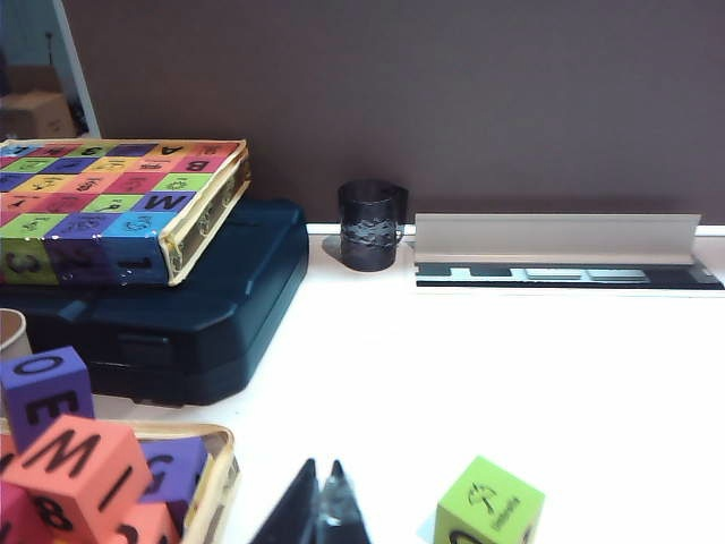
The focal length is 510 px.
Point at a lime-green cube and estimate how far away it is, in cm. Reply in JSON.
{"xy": [487, 503], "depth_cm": 32.9}
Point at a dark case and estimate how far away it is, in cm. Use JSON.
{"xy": [181, 307], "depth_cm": 45.4}
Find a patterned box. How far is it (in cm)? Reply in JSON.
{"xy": [126, 205], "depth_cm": 50.8}
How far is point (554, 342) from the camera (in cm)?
54.2
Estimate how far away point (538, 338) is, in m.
0.548
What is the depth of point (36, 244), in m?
0.459
